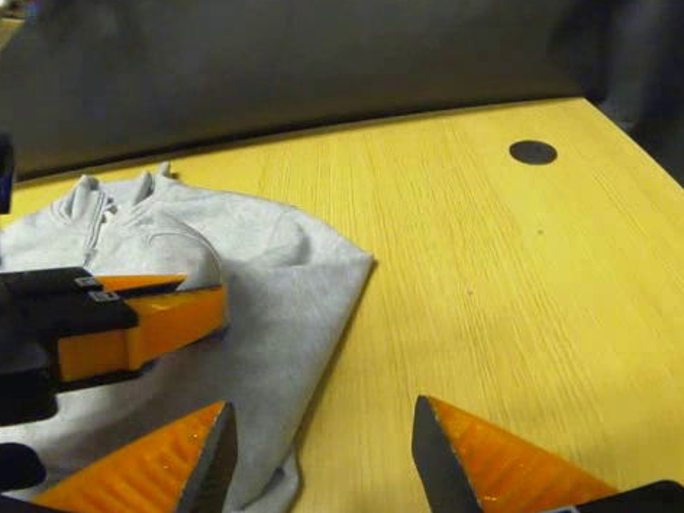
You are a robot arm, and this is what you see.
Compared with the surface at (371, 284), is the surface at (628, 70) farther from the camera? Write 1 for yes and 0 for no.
1

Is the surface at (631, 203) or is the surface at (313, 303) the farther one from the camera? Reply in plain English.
That's the surface at (631, 203).

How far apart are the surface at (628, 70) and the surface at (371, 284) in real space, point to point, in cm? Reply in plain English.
~55 cm

